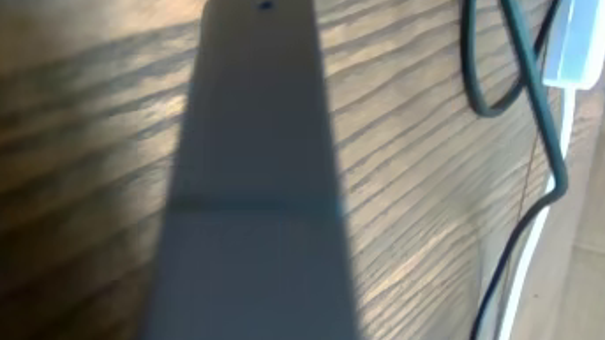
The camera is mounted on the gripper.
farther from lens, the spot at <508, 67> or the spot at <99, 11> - The spot at <508, 67>
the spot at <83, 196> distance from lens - 0.088 m
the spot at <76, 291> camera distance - 0.090 m
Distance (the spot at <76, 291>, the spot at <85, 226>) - 0.011 m
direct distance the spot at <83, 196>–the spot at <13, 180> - 0.013 m
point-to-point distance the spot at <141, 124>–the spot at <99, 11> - 0.020 m
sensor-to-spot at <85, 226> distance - 0.089 m
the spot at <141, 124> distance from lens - 0.096 m
